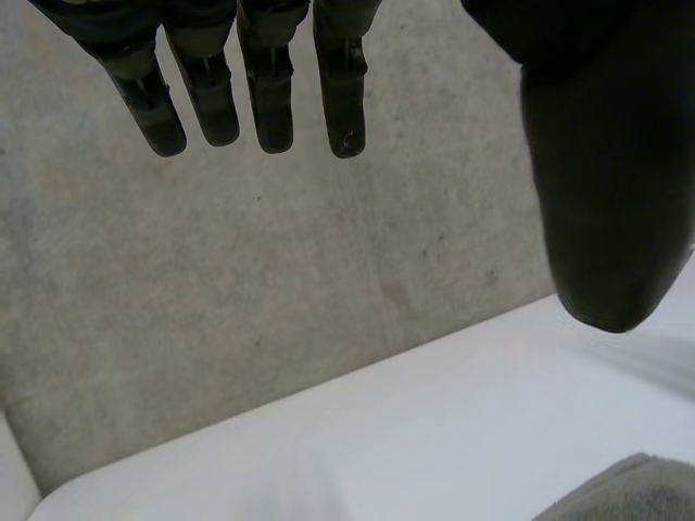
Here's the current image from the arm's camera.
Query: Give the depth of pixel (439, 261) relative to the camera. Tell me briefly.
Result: Seen from the camera, pixel (439, 261) lies at a depth of 76.2 cm.
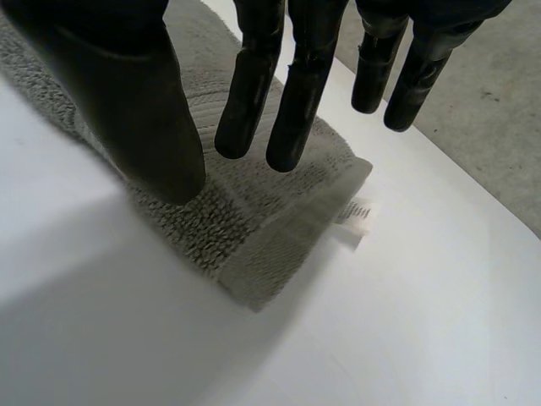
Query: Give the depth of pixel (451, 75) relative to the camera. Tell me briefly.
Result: Seen from the camera, pixel (451, 75) lies at a depth of 54.4 cm.
